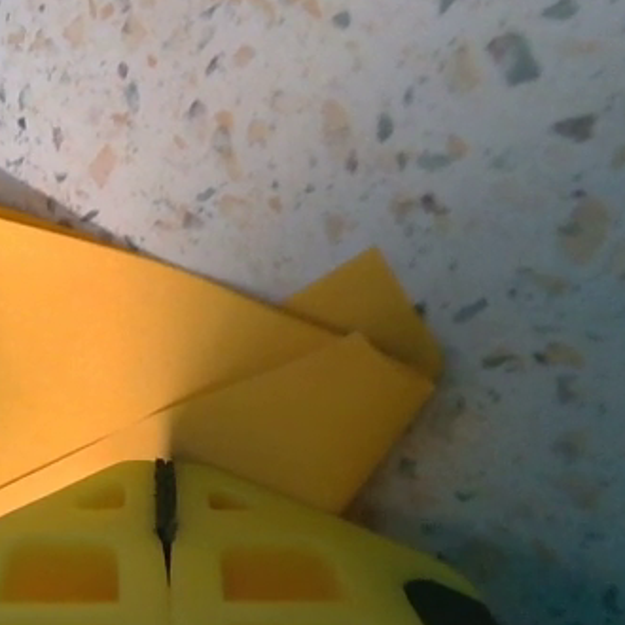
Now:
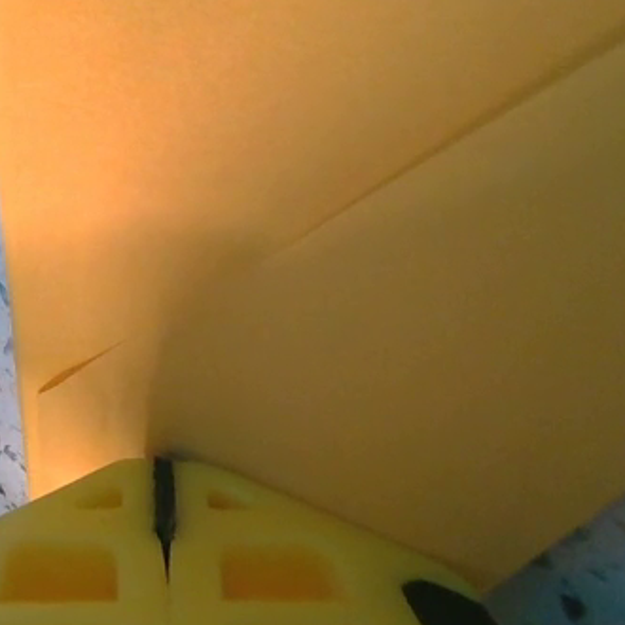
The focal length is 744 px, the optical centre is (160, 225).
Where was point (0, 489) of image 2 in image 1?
out of view
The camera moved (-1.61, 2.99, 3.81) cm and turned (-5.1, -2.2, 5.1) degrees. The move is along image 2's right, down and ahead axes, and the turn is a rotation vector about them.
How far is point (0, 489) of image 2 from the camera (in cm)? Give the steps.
Same point in image 1: out of view, so can't triangulate
Depth ~ 12.3 cm
